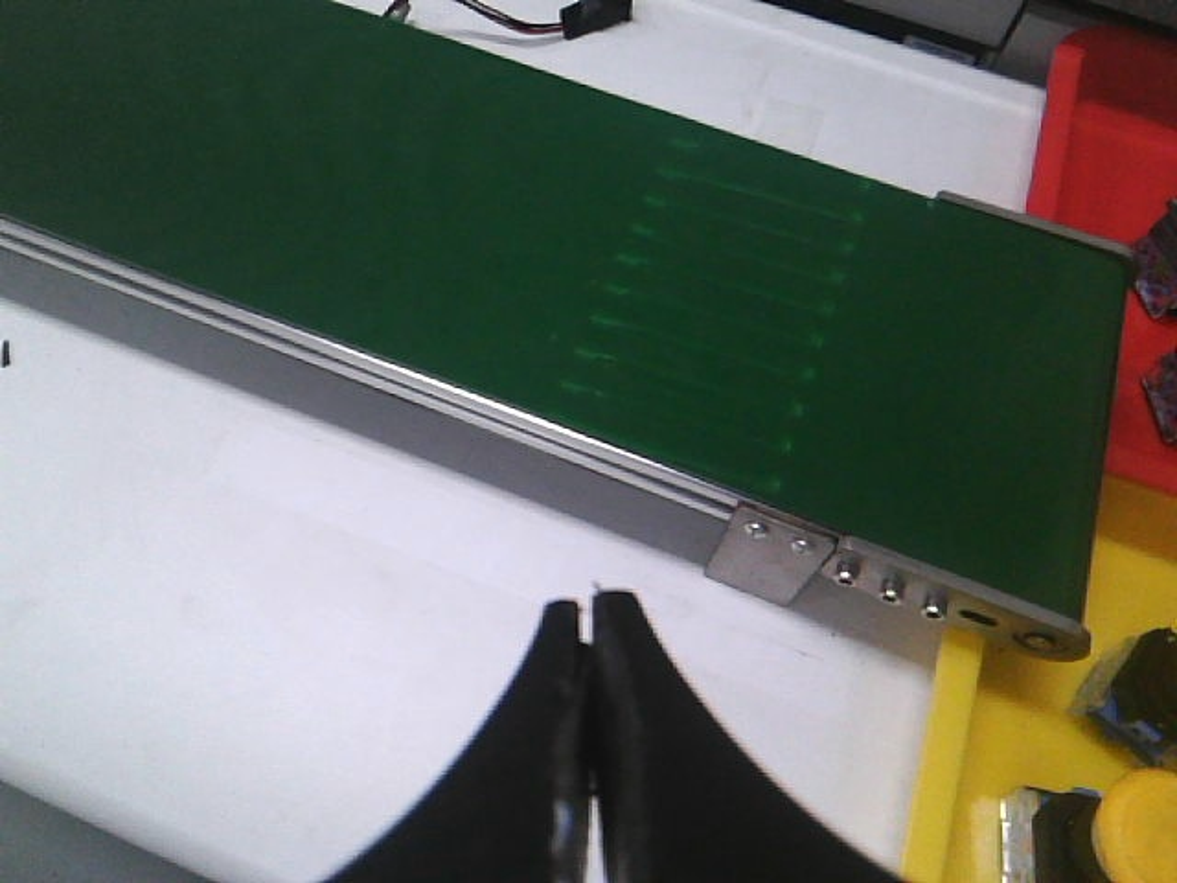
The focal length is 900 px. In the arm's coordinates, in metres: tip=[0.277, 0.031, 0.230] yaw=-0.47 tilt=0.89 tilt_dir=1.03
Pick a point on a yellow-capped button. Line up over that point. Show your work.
Yellow-capped button: pixel (1133, 817)
Going straight down, the gripper lands at: (557, 844)
Offset right in the image: about 0.154 m
Offset up in the image: about -0.003 m
Image right, in the arm's axes = (cos(yaw), sin(yaw)) = (cos(-0.47), sin(-0.47)) = (0.892, -0.453)
Image up, in the arm's axes = (-sin(yaw), cos(yaw)) = (0.453, 0.892)
Move = offset right * image right + offset up * image up = 0.154 * (0.892, -0.453) + (-0.003) * (0.453, 0.892) = (0.136, -0.072) m
Target = tip + move = (0.277, 0.031) + (0.136, -0.072) = (0.413, -0.041) m
Length of the move = sqrt(0.136^2 + (-0.072)^2) = 0.154 m
Already lined up (within 0.02 m)? 0.154 >= 0.02, so no
